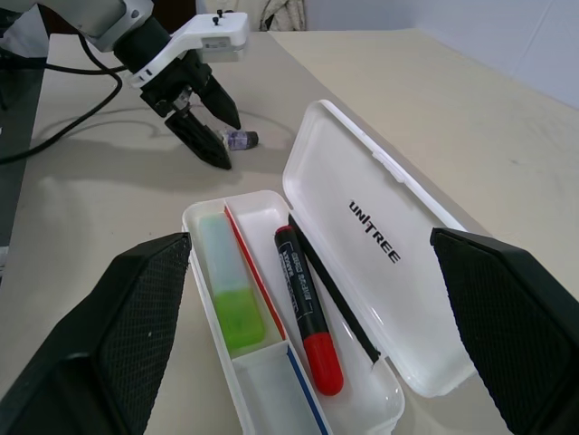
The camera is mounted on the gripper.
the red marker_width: 17 mm
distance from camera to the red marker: 237 mm
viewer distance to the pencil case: 249 mm
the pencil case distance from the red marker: 61 mm
